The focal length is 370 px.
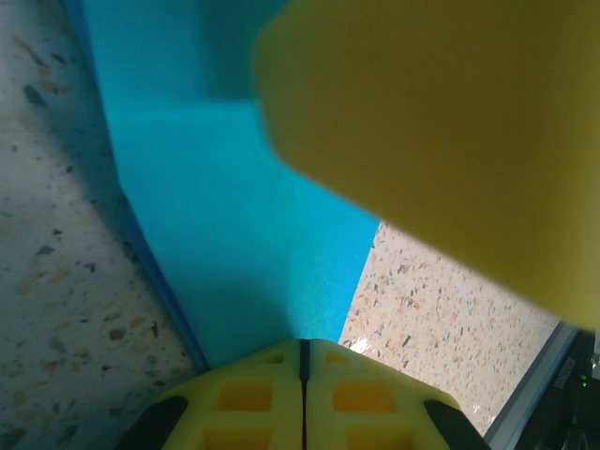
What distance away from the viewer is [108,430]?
0.066 metres

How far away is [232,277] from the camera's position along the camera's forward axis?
76 millimetres

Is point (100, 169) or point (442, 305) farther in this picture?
point (442, 305)

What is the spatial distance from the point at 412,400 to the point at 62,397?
5.9 centimetres

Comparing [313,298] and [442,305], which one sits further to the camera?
[442,305]

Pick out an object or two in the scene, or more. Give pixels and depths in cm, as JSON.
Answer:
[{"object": "paper", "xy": [235, 234], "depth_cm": 7.4}]

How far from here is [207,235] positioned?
0.071m

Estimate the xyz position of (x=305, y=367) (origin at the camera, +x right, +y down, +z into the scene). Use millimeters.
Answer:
(1, 29, 74)

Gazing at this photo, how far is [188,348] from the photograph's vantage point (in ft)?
0.245

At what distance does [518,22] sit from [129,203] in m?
0.060

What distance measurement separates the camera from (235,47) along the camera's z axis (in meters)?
0.067

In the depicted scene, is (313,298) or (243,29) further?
(313,298)

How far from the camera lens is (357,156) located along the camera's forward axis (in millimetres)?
36

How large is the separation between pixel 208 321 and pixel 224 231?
0.061ft

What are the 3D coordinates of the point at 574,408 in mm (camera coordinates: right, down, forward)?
(223, 149, 294)

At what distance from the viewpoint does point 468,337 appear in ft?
0.571

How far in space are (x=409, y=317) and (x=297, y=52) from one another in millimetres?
118

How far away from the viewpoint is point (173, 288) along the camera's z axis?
0.227 feet
